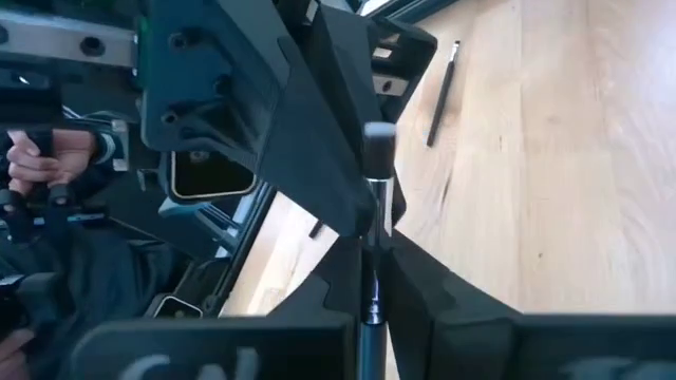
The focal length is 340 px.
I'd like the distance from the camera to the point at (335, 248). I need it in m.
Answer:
0.087 m.
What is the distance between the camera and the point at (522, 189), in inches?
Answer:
8.6 in.
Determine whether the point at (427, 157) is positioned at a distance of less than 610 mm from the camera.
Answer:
Yes.
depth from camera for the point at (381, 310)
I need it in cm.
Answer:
9.3 cm.
